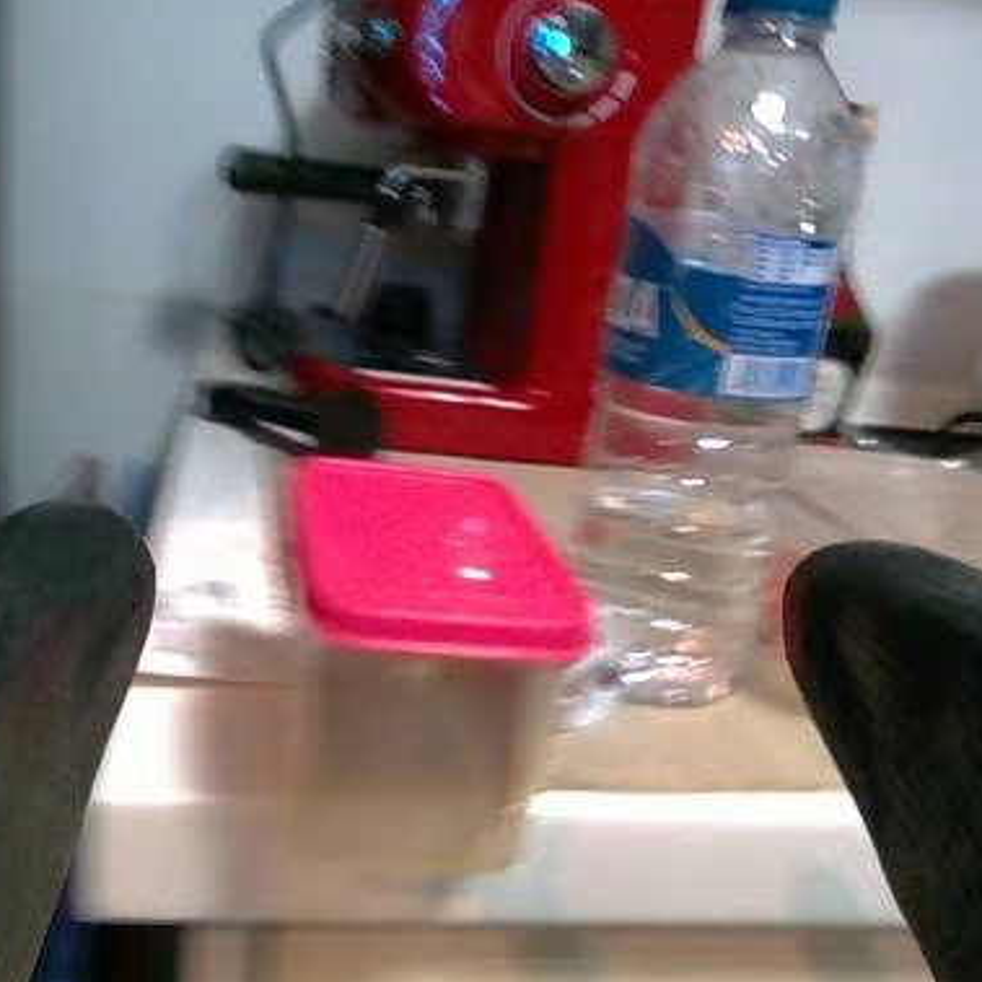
Prompt: Does the pink-lidded container measure less than 8.2 cm from side to side?
Response: Yep.

Prompt: Give me the range from the camera to the hot-pink lid. Reply in plain English.
Response: 22.9 cm, roughly.

Prompt: what length is the pink-lidded container
Reply in plain English.
Response: About 9.8 cm.

Prompt: Checking: how far is the red coffee machine from my camera right now? Reply in plain English.
Response: I'd estimate 54.1 cm.

Prompt: Could you work out the distance between the pink-lidded container at <446, 610> and the red coffee machine at <522, 60>? Reply in plain English.
Response: It's about 41.3 cm.

